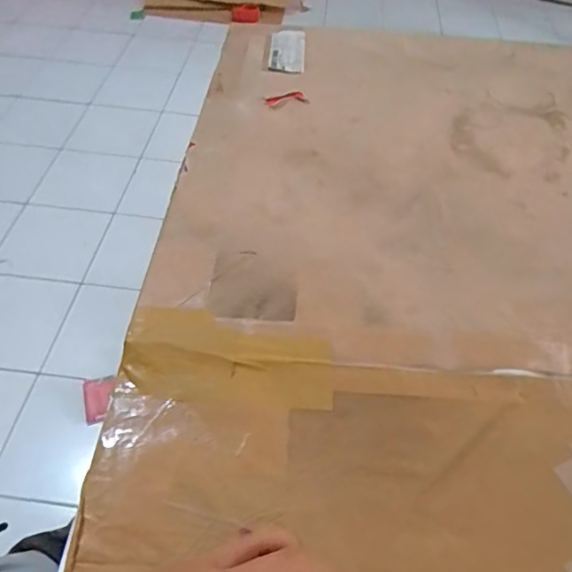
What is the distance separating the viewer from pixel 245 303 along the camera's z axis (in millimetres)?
342

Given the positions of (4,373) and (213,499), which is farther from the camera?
(4,373)

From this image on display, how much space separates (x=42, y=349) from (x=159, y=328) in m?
1.143

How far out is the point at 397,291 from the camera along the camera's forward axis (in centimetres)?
35.0

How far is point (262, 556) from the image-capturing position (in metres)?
0.222

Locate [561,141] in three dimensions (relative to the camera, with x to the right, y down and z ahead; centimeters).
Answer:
(26.7, -14.0, 48.5)

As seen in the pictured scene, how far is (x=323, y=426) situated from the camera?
293 mm

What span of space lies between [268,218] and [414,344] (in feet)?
0.493

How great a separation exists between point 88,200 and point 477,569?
1.697m

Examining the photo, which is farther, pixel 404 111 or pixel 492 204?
pixel 404 111

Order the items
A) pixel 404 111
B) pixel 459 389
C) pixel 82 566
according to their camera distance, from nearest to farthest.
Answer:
pixel 82 566 → pixel 459 389 → pixel 404 111

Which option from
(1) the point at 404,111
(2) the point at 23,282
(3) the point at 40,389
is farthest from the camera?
(2) the point at 23,282

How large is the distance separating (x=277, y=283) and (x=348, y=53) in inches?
15.01

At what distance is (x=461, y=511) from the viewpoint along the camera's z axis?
0.264m

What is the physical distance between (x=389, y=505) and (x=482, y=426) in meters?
0.075

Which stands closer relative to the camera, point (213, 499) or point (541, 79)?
point (213, 499)

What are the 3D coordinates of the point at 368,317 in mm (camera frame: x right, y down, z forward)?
(56, 21, 337)

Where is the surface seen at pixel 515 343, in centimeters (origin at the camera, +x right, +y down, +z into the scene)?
(15.1, 3.7, 32.8)

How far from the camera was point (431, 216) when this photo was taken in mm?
403

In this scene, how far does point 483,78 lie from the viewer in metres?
0.556

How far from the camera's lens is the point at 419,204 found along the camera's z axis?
1.354ft

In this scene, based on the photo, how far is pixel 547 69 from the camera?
22.37 inches

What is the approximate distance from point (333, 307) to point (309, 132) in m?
0.206
